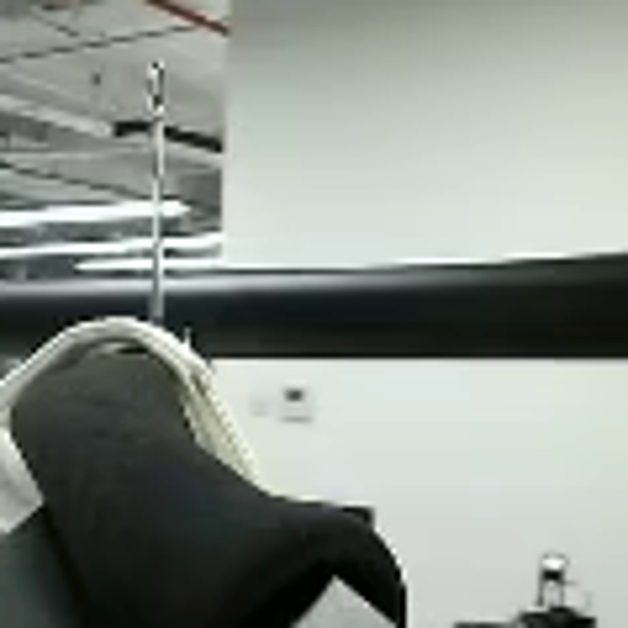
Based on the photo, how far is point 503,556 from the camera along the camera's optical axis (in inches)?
93.10

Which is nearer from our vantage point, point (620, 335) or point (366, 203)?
point (620, 335)

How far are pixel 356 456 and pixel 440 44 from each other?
89.2cm

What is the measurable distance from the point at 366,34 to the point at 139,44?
44.67 inches

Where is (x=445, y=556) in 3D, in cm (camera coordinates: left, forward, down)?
(-25.4, 241.6, 47.5)

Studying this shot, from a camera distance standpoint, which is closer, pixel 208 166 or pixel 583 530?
pixel 583 530

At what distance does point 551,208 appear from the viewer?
8.106 ft

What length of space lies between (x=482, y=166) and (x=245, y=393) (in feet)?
2.296

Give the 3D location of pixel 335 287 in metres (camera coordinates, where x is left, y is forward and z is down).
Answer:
(-0.006, 0.344, -0.007)

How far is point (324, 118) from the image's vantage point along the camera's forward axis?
108.15 inches

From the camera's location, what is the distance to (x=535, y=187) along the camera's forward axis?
2.493 metres

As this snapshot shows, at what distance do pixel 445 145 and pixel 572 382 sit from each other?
0.576m

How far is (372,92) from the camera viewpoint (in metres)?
2.702

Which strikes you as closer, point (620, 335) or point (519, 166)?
point (620, 335)

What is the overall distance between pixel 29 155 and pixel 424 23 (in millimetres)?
1714

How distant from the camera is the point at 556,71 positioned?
2.518m

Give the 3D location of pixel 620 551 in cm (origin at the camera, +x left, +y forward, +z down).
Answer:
(-54.6, 228.0, 43.0)

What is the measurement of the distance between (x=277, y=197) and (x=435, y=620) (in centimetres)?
98.8

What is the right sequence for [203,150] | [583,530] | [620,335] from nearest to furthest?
1. [620,335]
2. [583,530]
3. [203,150]

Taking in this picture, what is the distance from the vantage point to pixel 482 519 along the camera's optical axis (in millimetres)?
2394

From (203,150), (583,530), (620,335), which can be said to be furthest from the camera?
(203,150)

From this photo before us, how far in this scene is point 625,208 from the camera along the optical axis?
2408mm

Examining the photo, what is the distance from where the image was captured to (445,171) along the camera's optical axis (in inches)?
101.81
